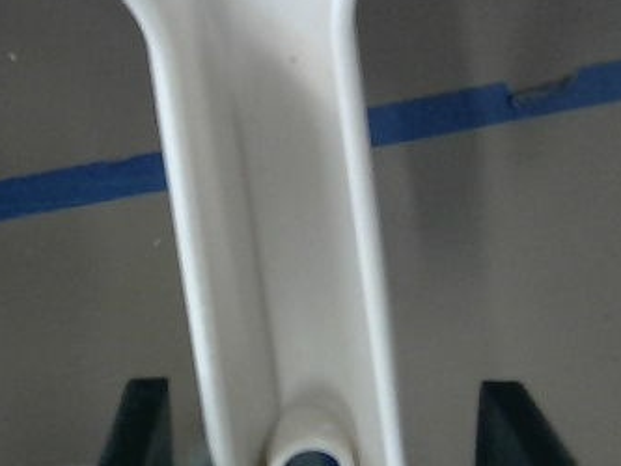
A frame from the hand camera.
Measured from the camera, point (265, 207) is 0.157 metres away.
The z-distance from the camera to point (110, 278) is 0.205 metres.
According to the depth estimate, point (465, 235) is 0.212 metres from the camera.
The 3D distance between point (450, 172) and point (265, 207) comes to 0.066 metres.
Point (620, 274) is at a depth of 0.220 metres.
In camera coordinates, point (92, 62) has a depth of 0.188 metres.
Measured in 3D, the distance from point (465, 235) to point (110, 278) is 0.086 metres.
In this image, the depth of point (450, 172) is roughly 0.207 metres.
